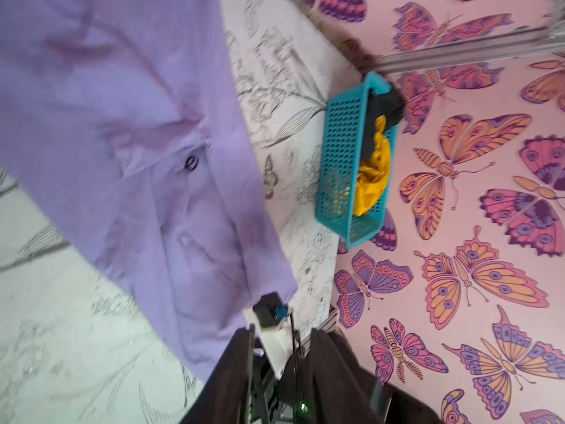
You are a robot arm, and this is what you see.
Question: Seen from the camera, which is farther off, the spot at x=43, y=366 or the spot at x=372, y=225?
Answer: The spot at x=372, y=225

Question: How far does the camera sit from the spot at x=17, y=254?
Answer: 206 millimeters

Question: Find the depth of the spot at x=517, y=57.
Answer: 503 millimeters

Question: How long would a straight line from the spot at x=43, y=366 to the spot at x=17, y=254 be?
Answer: 113 millimeters

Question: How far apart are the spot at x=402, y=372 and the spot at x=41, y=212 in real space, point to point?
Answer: 877 millimeters

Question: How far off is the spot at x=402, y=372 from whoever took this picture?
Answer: 710 millimeters

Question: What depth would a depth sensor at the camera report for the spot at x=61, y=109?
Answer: 209 millimeters

